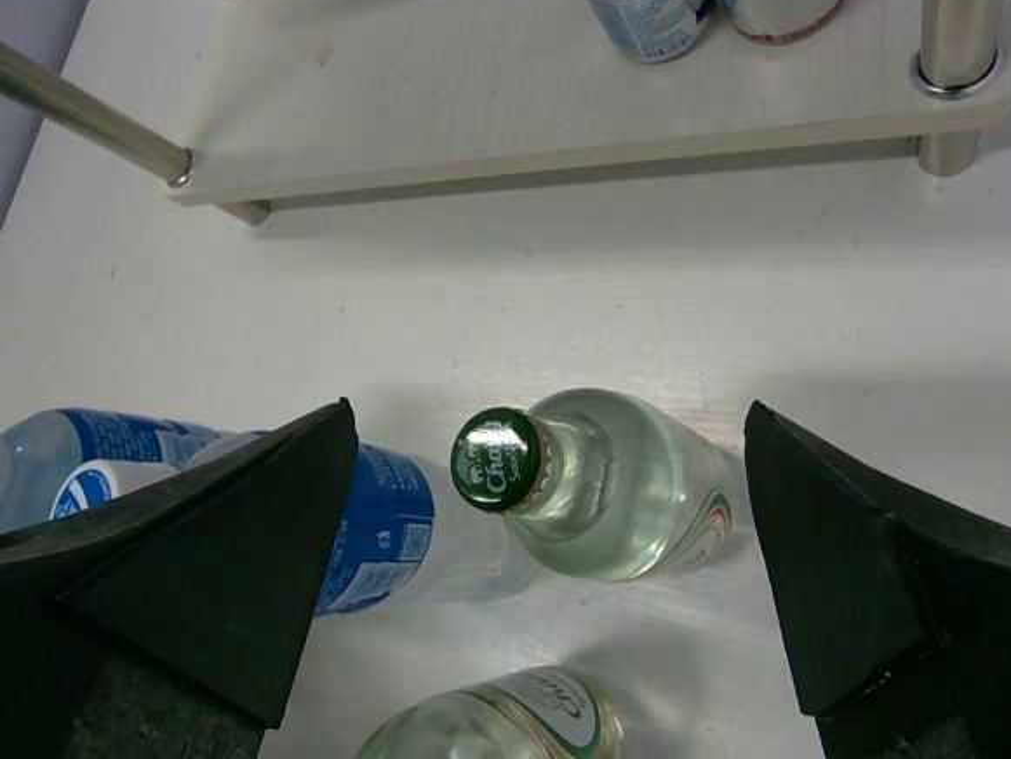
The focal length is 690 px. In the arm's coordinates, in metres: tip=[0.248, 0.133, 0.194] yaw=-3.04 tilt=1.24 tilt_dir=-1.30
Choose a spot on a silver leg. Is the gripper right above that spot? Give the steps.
Silver leg: at (28, 84)
Going straight down, the gripper lands at: (663, 467)
Offset right in the image ≈ -0.335 m
Offset up in the image ≈ 0.220 m
Image right, in the arm's axes = (cos(yaw), sin(yaw)) = (cos(-3.04), sin(-3.04)) = (-0.995, -0.101)
Image up, in the arm's axes = (-sin(yaw), cos(yaw)) = (0.101, -0.995)
Move = offset right × image right + offset up × image up = -0.335 × (-0.995, -0.101) + 0.220 × (0.101, -0.995) = (0.356, -0.185) m
New position = tip + move = (0.248, 0.133) + (0.356, -0.185) = (0.604, -0.052) m
Length of the move = √(0.356² + (-0.185)²) = 0.401 m
Lined up (within 0.02 m)? 0.401 ≥ 0.02, so no
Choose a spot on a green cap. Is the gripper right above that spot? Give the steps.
Green cap: at (496, 450)
Going straight down, the gripper lands at: (663, 467)
Offset right in the image ≈ -0.025 m
Offset up in the image ≈ -0.001 m
Image right, in the arm's axes = (cos(yaw), sin(yaw)) = (cos(-3.04), sin(-3.04)) = (-0.995, -0.101)
Image up, in the arm's axes = (-sin(yaw), cos(yaw)) = (0.101, -0.995)
Move = offset right × image right + offset up × image up = -0.025 × (-0.995, -0.101) + (-0.001) × (0.101, -0.995) = (0.025, 0.004) m
New position = tip + move = (0.248, 0.133) + (0.025, 0.004) = (0.273, 0.137) m
Length of the move = √(0.025² + 0.004²) = 0.025 m
Lined up (within 0.02 m)? 0.025 ≥ 0.02, so no
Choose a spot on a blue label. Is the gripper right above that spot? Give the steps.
Blue label: at (385, 533)
Going straight down, the gripper lands at: (663, 467)
Offset right in the image ≈ -0.098 m
Offset up in the image ≈ -0.019 m
Image right, in the arm's axes = (cos(yaw), sin(yaw)) = (cos(-3.04), sin(-3.04)) = (-0.995, -0.101)
Image up, in the arm's axes = (-sin(yaw), cos(yaw)) = (0.101, -0.995)
Move = offset right × image right + offset up × image up = -0.098 × (-0.995, -0.101) + (-0.019) × (0.101, -0.995) = (0.096, 0.029) m
New position = tip + move = (0.248, 0.133) + (0.096, 0.029) = (0.344, 0.162) m
Length of the move = √(0.096² + 0.029²) = 0.100 m
Lined up (within 0.02 m)? 0.100 ≥ 0.02, so no
